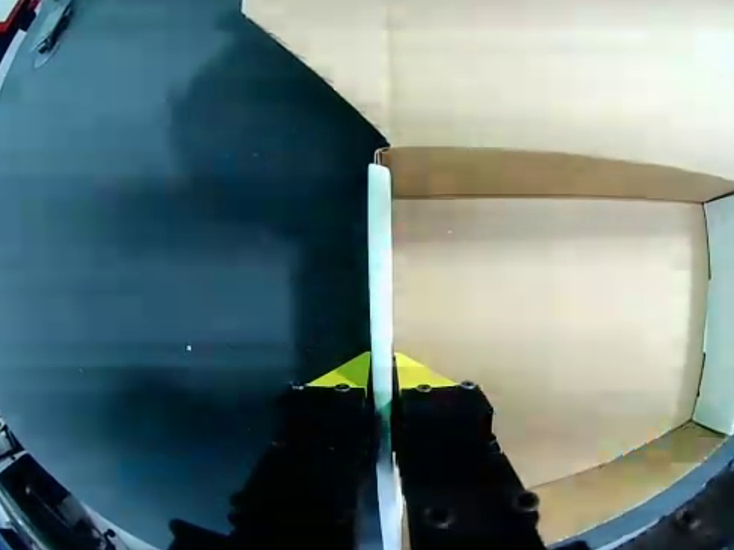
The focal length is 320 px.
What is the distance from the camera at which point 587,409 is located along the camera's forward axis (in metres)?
0.11

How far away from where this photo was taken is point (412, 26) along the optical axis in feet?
0.34

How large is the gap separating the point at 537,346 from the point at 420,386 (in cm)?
5.9

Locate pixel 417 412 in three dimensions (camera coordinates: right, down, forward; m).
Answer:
(0.012, 0.034, 0.072)

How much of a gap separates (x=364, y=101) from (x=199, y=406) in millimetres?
147

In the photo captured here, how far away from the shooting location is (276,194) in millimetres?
114

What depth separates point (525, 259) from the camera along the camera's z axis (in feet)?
0.35

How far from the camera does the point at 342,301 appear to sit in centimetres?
11.4

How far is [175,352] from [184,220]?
58 mm

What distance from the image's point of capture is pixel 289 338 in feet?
0.38

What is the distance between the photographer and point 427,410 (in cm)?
7.2

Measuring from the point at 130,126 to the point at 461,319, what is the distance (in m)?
0.18

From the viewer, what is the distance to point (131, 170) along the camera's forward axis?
118 millimetres

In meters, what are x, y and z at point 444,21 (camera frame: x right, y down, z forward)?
(0.032, -0.107, 0.101)
